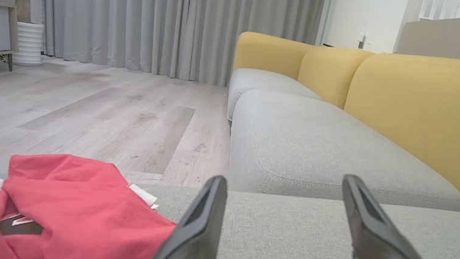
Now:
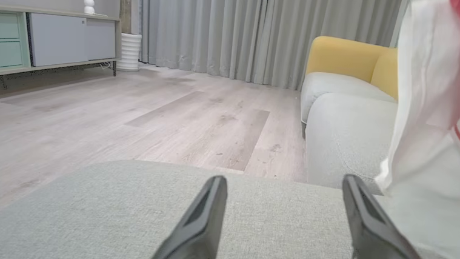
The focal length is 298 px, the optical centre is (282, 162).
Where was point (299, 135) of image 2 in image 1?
[226, 133]
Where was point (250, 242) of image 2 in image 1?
out of view
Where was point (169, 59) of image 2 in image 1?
[80, 52]
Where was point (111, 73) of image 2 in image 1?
[7, 67]
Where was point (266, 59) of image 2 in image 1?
[191, 54]
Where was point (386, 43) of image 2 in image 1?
[312, 41]
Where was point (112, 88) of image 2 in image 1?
[6, 86]
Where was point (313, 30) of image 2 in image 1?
[239, 25]
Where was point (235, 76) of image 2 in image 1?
[158, 71]
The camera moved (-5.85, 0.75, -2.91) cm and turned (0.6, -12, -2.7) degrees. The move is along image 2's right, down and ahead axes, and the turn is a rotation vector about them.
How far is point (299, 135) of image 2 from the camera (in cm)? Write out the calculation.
Same point in image 1: (226, 133)
Lens distortion: small
Corrected for the turn = (226, 133) rotated by (-0.6, 12, 2.7) degrees = (290, 136)
Parallax in x = 290 - 299 = -9 px, too small to triangulate
Depth ~ 194.5 cm
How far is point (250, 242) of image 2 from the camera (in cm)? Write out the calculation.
Same point in image 1: out of view, so can't triangulate
Depth ~ 29.5 cm
